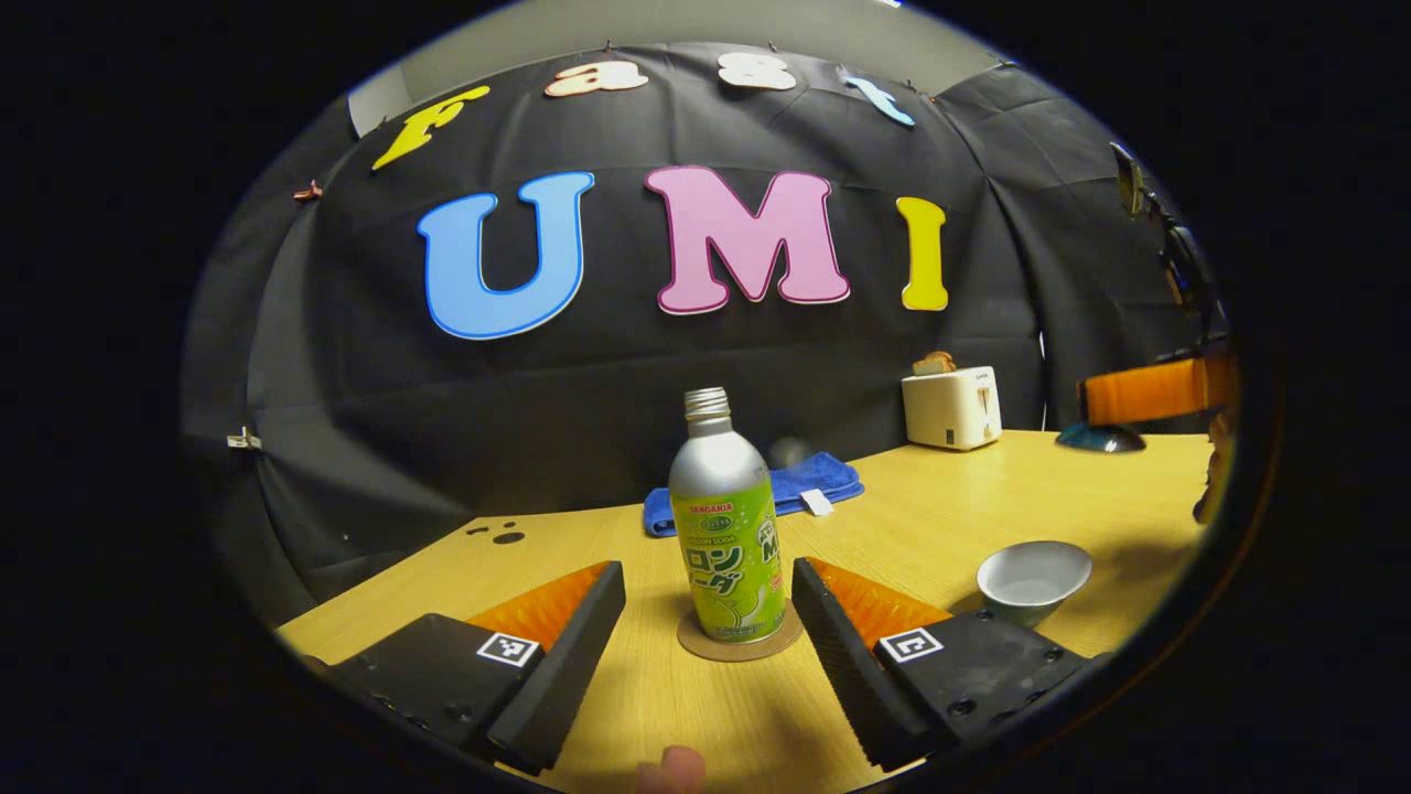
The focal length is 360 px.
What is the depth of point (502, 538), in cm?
42.9
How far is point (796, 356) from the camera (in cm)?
60.5
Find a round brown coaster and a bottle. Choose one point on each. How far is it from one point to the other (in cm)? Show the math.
Round brown coaster: pixel (722, 652), depth ≈ 17.7 cm
Bottle: pixel (718, 483), depth ≈ 18.1 cm
Gap in the image plane ≈ 13.5 cm
Depth gap = 18.1 − 17.7 = 0.4 cm
Straight-line distance = √(gap in the image plane² + depth gap²) = √(13.5² + 0.4²) = 13.5 cm
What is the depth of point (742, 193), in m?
0.533
